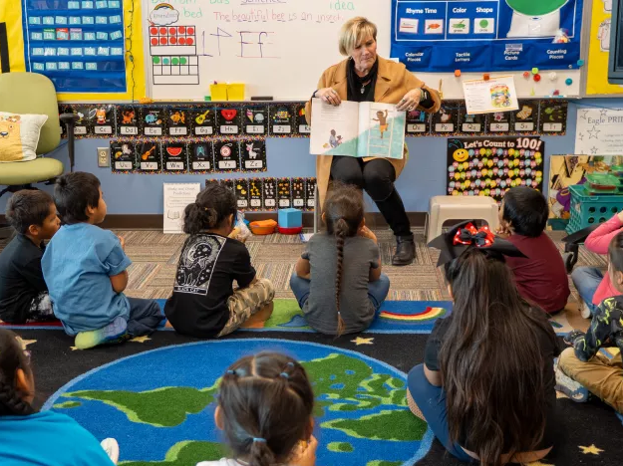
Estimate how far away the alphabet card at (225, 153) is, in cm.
532.0
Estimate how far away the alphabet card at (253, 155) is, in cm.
531.6
